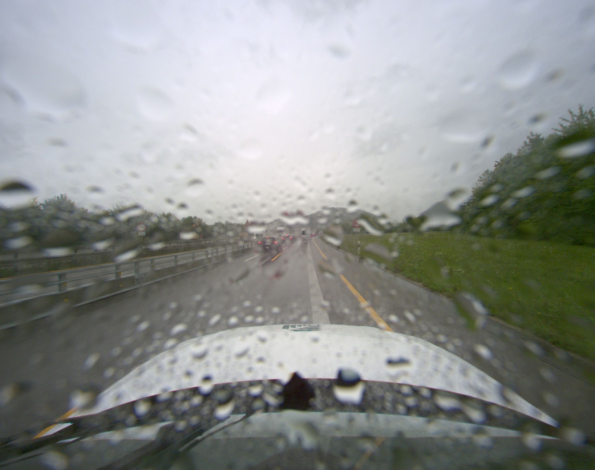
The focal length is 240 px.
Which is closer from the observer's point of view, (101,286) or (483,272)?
(101,286)

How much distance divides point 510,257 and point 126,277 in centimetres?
1868

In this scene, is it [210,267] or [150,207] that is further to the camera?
[150,207]

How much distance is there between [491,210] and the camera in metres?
31.8

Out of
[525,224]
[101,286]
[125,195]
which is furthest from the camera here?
[525,224]

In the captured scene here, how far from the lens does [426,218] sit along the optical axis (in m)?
73.0

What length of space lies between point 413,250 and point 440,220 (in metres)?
61.7

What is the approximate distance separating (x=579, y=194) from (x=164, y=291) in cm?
3045

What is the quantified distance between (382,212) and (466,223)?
34.9 m

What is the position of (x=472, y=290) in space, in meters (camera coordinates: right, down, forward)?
(4.29, 1.34, 5.78)

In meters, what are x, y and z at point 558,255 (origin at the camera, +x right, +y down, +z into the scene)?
(14.66, 1.10, 13.22)

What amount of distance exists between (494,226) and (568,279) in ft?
100.0

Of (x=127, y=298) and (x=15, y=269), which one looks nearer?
(x=127, y=298)

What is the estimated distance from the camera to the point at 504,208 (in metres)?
30.2

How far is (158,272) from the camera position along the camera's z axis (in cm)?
827

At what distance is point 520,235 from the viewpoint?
2658 cm

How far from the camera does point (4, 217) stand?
3053 cm

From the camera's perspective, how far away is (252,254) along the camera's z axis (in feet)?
62.5

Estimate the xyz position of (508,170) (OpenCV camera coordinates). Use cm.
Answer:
(2910, -883, 3256)

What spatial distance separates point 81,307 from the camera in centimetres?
604

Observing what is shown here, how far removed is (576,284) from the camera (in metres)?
6.84

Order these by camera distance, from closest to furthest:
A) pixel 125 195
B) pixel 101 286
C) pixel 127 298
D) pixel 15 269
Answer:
1. pixel 101 286
2. pixel 127 298
3. pixel 15 269
4. pixel 125 195

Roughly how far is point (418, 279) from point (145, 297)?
8.97 meters
